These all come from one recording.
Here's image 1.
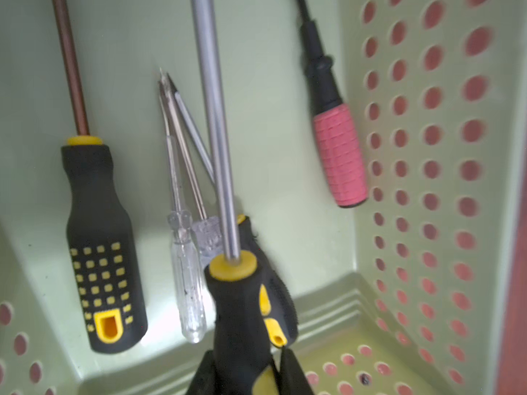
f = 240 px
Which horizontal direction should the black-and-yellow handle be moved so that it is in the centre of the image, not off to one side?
right
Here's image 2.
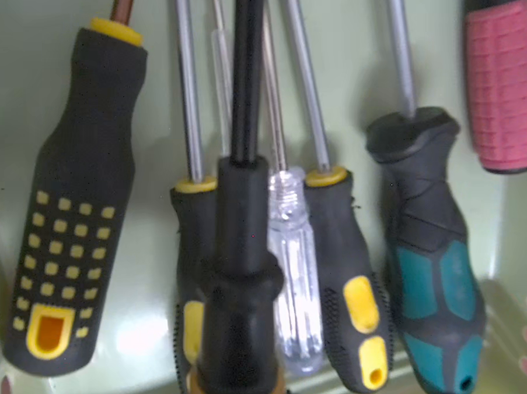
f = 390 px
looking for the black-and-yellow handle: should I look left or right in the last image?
right
